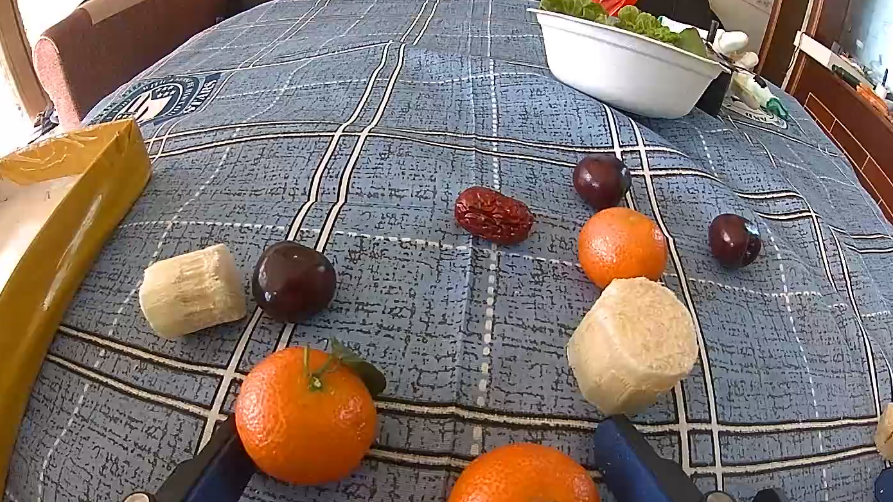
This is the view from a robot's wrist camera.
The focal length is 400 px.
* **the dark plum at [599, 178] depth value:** 16.1 centimeters
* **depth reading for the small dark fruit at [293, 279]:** 12.4 centimeters
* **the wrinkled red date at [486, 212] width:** 1.8 centimeters
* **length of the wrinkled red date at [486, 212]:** 3.1 centimeters
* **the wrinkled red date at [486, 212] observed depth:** 14.7 centimeters
